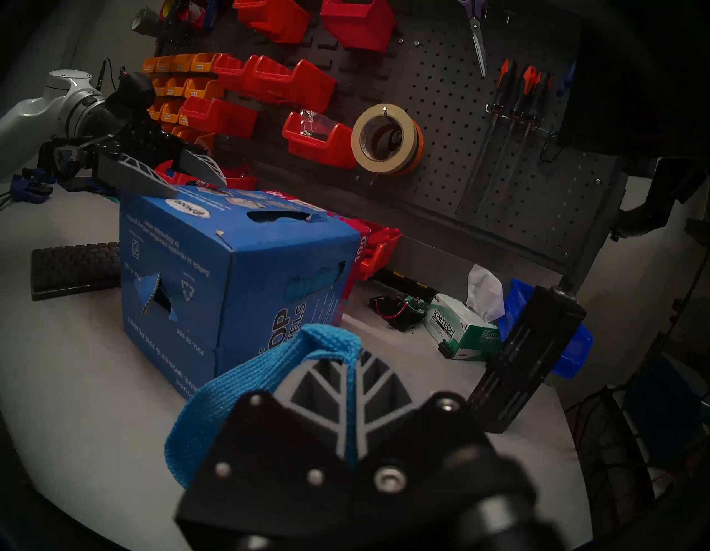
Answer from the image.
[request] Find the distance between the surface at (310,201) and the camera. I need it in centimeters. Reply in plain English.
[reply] 67.2 cm, roughly.
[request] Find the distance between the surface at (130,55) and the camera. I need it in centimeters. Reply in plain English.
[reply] 105.2 cm, roughly.
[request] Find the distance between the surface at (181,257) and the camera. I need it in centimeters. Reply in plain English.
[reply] 20.1 cm, roughly.
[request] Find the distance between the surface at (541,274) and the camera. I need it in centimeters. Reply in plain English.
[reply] 51.6 cm, roughly.
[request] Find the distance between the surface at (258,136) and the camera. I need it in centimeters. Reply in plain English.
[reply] 68.3 cm, roughly.
